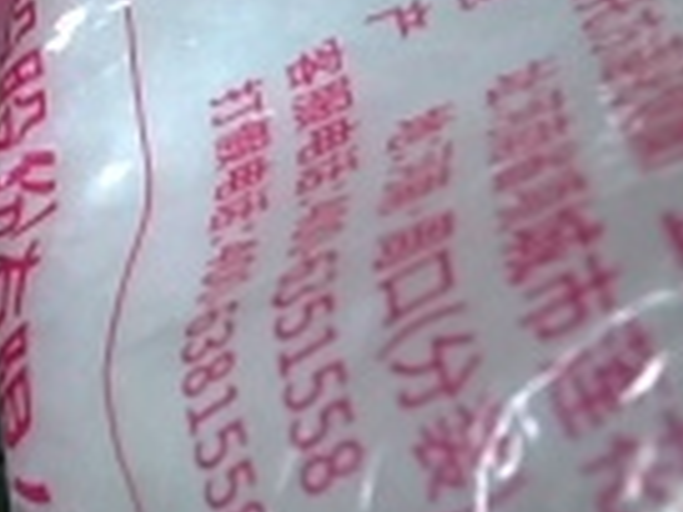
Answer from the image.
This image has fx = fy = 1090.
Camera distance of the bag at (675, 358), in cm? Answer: ~5.6 cm.
